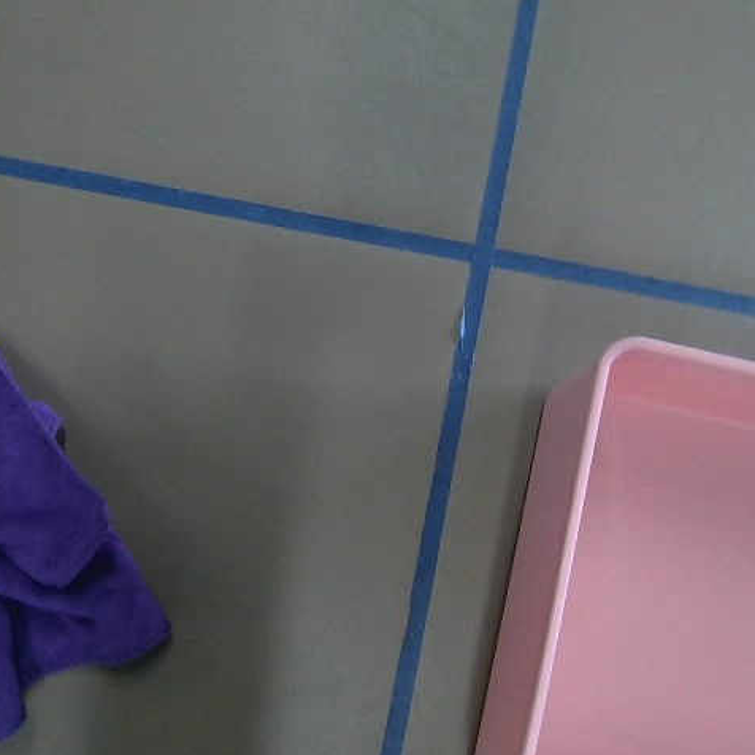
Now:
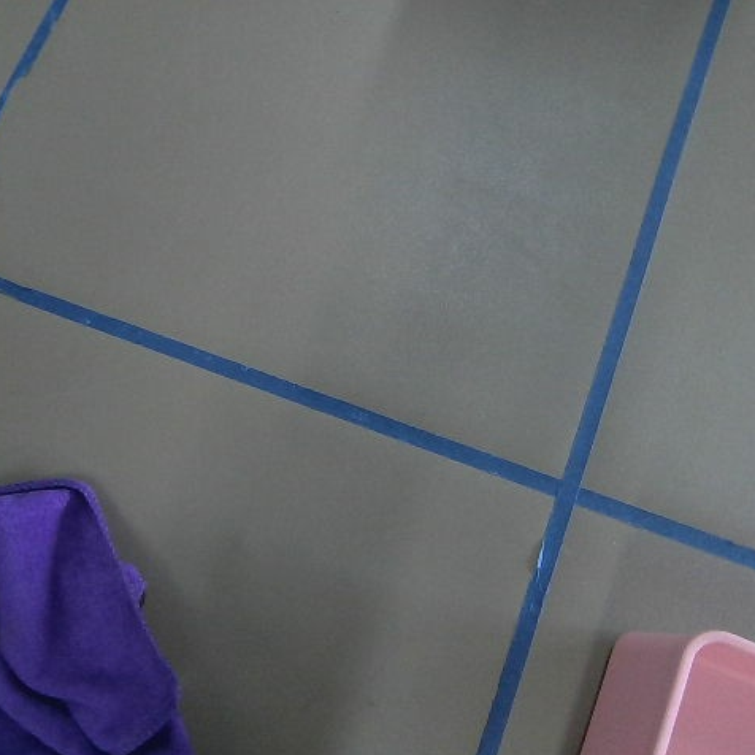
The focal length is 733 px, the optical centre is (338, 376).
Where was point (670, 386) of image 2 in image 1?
[576, 128]
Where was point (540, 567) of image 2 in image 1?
[463, 335]
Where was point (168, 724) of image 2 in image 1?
[107, 546]
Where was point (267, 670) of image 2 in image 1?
[203, 483]
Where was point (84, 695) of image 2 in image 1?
[16, 534]
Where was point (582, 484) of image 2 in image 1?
[497, 245]
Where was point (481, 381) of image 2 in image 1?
[379, 155]
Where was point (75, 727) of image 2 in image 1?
[14, 567]
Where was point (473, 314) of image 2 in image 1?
[361, 84]
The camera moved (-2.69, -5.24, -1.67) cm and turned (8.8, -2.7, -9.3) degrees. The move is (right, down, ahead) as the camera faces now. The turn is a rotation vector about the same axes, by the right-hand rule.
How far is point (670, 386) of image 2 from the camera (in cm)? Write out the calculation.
Match in image 1: (576, 128)
Lens distortion: small
Corrected for the turn = (576, 128) rotated by (-8.8, 2.7, 9.3) degrees = (633, 288)
Shift in y = 288 - 386 = -98 px
Pixels from centre = 288 - 376 = -88 px
Depth = (focal length × move down - pixels from centre × move ahead) / shift = (733 × (-5.24) - (-88) × (-1.67)) / (-98) = (-3840.92 - 146.96) / (-98) = -3987.88 / (-98) = 40.7 cm
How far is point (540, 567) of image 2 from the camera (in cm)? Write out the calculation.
Match in image 1: (463, 335)
Lens distortion: small
Corrected for the turn = (463, 335) rotated by (-8.8, 2.7, 9.3) degrees = (495, 471)
Shift in y = 471 - 567 = -96 px
Pixels from centre = 471 - 376 = 95 px
Depth = (focal length × move down - pixels from centre × move ahead) / shift = (733 × (-5.24) - 95 × (-1.67)) / (-96) = (-3840.92 - (-158.65)) / (-96) = -3682.27 / (-96) = 38.4 cm
